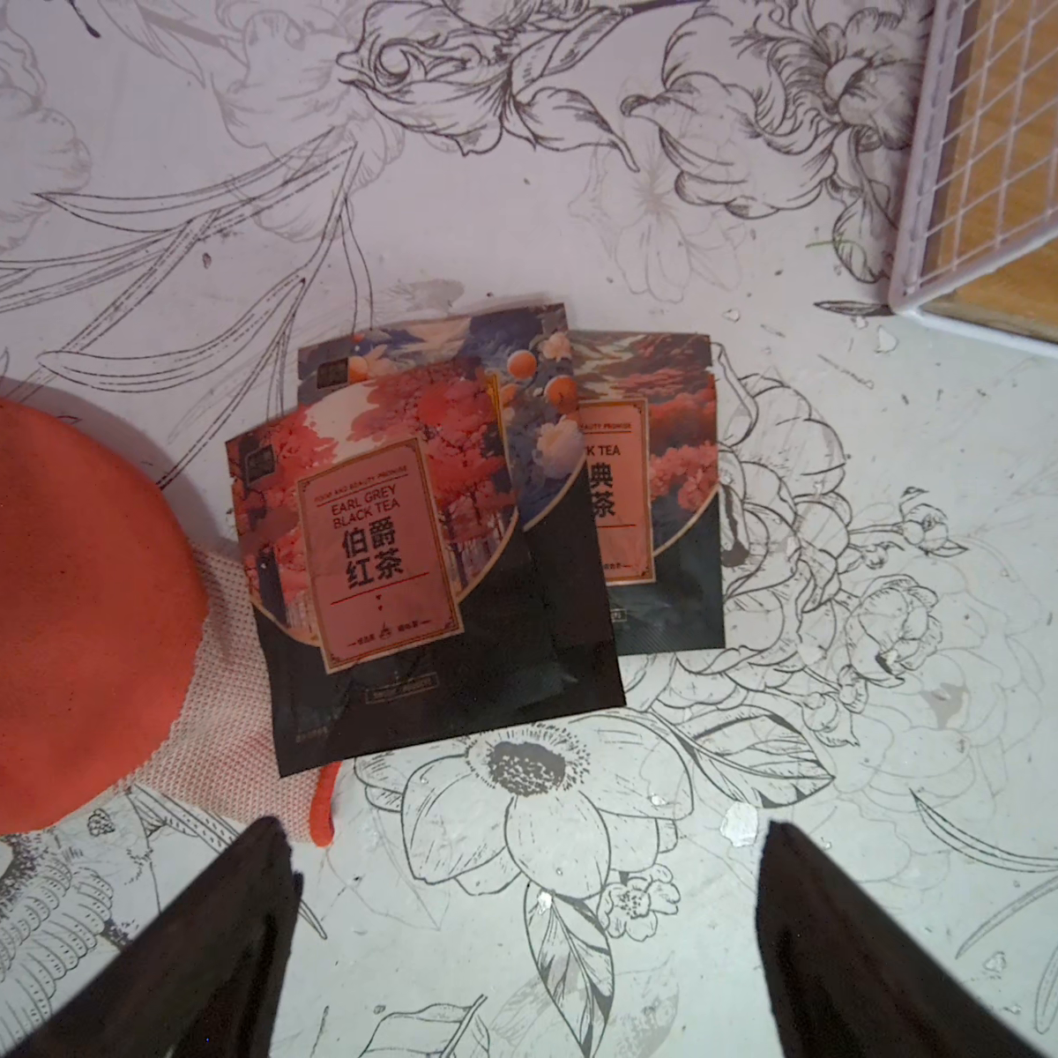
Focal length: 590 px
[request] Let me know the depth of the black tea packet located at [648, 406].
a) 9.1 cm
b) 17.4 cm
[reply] b) 17.4 cm
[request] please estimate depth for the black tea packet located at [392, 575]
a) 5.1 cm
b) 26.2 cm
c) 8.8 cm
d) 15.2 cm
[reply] d) 15.2 cm
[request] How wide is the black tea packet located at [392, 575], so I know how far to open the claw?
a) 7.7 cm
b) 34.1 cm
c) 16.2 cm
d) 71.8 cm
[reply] a) 7.7 cm
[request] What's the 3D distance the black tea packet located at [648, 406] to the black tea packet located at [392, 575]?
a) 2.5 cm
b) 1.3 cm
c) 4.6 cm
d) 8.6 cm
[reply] d) 8.6 cm
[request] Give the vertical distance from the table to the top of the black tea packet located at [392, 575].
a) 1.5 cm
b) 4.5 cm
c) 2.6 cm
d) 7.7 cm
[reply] c) 2.6 cm
